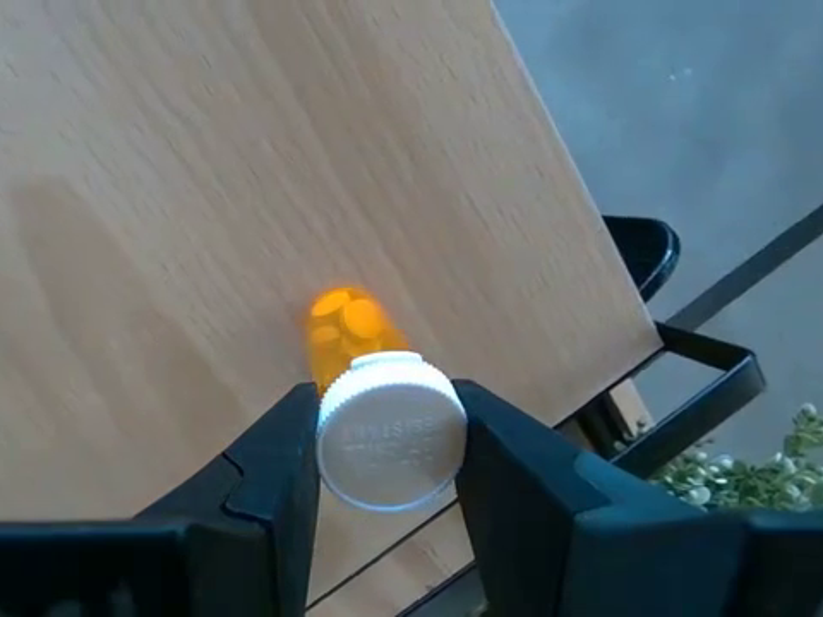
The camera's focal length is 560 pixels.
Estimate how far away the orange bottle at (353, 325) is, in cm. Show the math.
True span ≈ 2.1 cm
Opposite edges: (309, 349), (383, 310)
Span in pixels = √((383 − 309)² + (349 − 310)²) = 84 px
Depth = focal length × true span ÷ span in pixels = 560 × 2.1 ÷ 84 = 14.0 cm
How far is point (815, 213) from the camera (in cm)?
135.3
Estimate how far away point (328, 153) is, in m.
0.140
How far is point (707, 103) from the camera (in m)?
1.246
